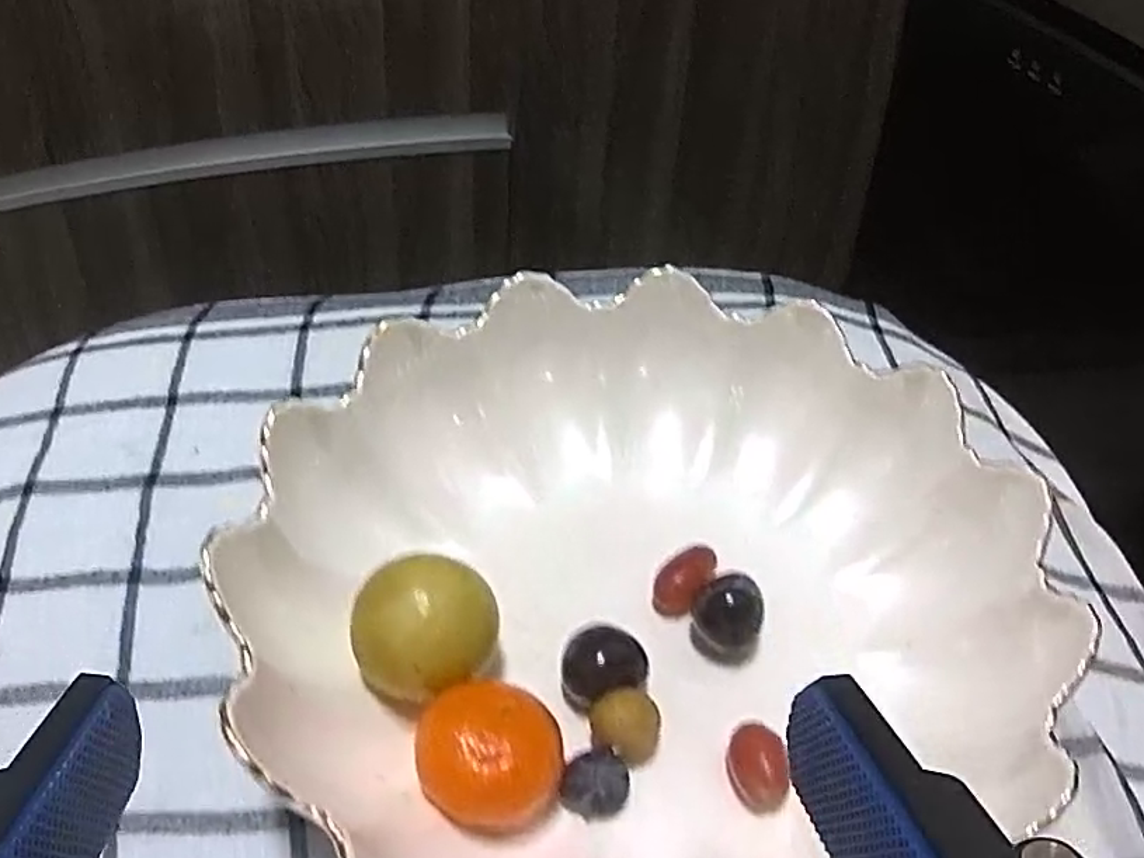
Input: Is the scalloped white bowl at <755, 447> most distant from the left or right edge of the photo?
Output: left
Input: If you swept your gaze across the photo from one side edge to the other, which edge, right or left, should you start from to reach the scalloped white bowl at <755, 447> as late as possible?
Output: left
